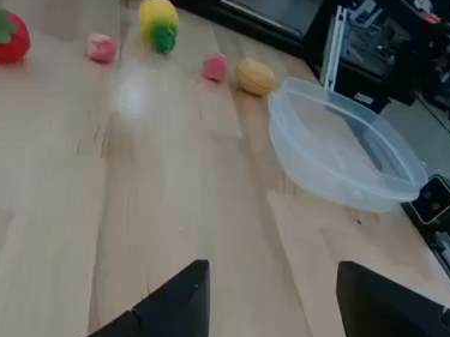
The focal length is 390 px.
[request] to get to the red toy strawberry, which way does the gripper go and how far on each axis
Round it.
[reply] 20 cm left / 9 cm up / 23 cm forward
